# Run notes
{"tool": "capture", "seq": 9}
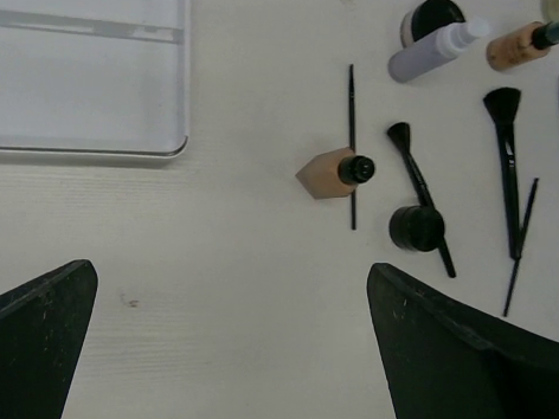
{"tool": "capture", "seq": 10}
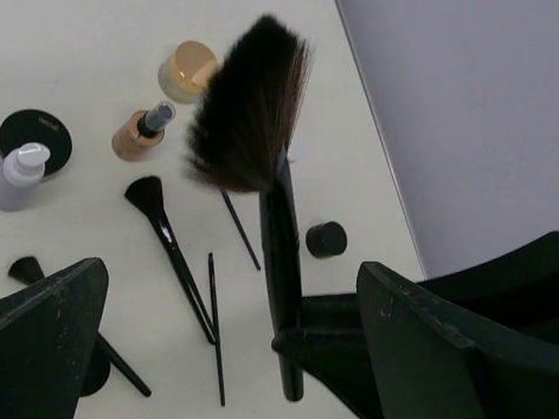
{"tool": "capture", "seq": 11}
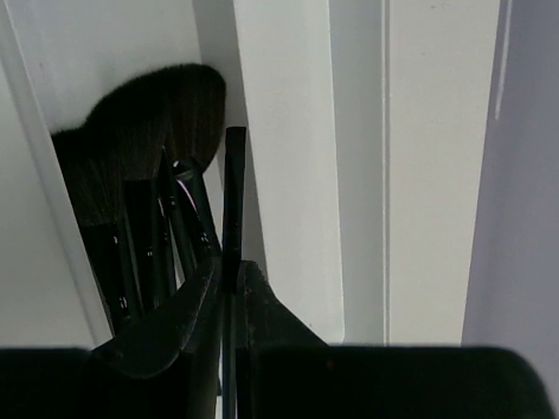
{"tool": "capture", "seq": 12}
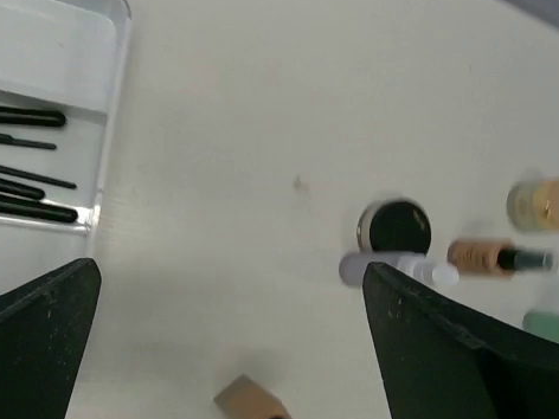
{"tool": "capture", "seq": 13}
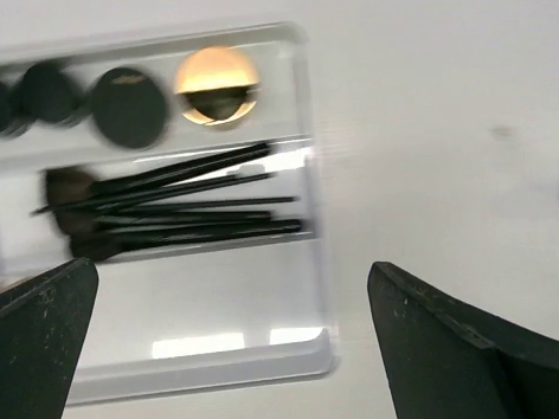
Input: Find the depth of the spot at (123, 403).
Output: 38.7 centimetres
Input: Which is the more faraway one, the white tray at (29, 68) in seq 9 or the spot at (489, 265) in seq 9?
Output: the spot at (489, 265) in seq 9
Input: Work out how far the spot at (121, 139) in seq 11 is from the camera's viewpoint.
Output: 17.8 centimetres
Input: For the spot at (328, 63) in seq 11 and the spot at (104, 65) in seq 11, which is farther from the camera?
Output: the spot at (328, 63) in seq 11
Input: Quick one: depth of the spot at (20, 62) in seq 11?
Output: 16.2 centimetres
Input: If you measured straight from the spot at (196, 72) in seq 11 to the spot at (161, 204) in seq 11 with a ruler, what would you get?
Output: 5.9 centimetres
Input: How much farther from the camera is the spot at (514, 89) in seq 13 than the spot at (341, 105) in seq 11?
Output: 12.5 centimetres
